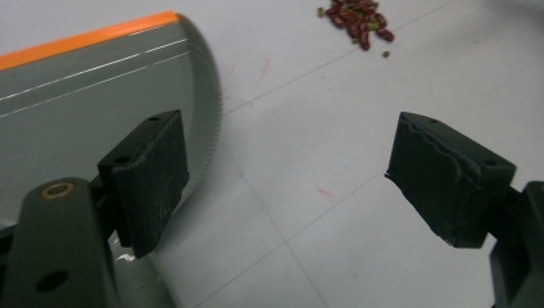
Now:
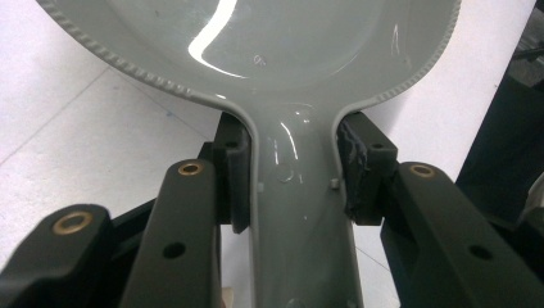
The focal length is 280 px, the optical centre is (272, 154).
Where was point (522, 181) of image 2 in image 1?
out of view
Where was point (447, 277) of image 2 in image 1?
on the gripper
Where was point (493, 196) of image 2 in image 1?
out of view
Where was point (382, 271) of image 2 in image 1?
out of view
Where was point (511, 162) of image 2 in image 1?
out of view
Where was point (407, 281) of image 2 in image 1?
on the gripper
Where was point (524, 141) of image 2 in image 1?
out of view
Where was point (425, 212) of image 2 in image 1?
on the gripper
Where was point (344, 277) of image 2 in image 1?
out of view
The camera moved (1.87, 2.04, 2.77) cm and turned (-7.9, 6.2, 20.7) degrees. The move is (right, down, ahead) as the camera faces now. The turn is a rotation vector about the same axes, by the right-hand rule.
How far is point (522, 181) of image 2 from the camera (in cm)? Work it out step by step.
Same point in image 1: out of view, so can't triangulate
Depth ≈ 28.8 cm
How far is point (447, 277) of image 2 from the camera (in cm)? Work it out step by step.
Same point in image 1: it moves with the camera, so can't triangulate
Depth ≈ 5.2 cm
